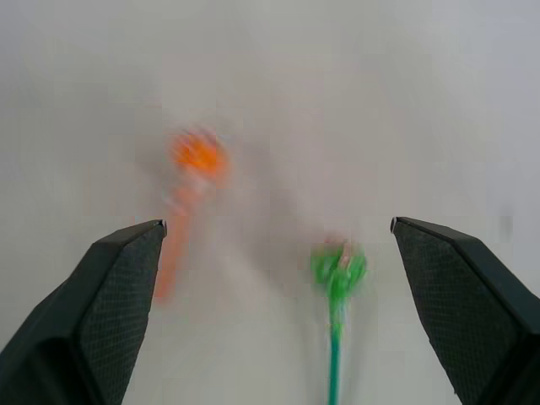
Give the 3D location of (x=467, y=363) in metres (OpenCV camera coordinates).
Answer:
(0.042, 0.033, 0.067)

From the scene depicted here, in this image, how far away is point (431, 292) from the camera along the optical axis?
3.18 inches

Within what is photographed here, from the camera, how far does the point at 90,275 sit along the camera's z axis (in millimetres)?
66

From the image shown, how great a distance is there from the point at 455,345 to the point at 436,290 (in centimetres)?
1.2

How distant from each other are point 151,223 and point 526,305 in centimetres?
8.9

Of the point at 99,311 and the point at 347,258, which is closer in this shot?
the point at 99,311

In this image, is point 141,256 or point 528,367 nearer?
point 528,367

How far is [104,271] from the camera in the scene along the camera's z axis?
66mm

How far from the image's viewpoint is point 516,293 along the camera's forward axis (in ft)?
0.20

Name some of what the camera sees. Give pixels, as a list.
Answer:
- green-stick lollipop (337, 291)

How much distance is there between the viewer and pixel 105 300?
0.212 feet

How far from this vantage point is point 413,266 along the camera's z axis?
0.09 metres

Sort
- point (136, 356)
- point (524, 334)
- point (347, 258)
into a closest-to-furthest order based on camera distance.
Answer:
point (524, 334) < point (136, 356) < point (347, 258)

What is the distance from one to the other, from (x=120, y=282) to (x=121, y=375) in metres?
0.02

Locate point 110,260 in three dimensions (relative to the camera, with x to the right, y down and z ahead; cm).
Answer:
(-3.2, 1.2, 6.9)

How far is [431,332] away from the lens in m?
0.08

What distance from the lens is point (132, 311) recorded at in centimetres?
7.8
